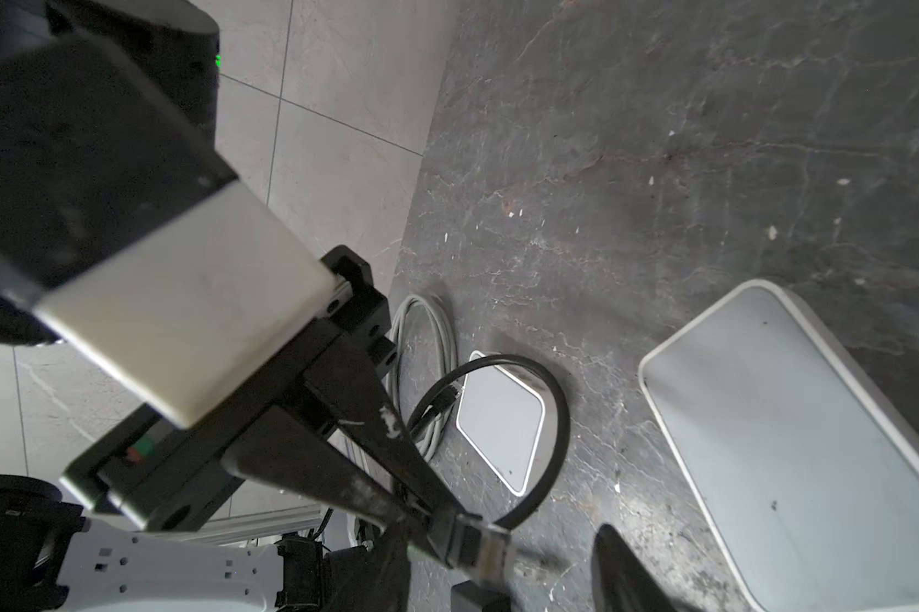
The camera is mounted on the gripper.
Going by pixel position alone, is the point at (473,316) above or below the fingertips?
The point at (473,316) appears above the fingertips in the frame.
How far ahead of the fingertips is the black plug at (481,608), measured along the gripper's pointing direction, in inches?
Along where the gripper points, the separation between its tips and the black plug at (481,608) is 3.6 inches.
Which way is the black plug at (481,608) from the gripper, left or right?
To grasp the black plug at (481,608), the jaws have to slide left.
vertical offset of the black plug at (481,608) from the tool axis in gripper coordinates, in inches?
The up/down offset of the black plug at (481,608) from the tool axis, in the gripper's own frame, is 7.9 inches down.
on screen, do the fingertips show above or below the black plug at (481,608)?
The fingertips appear above the black plug at (481,608) in the image.
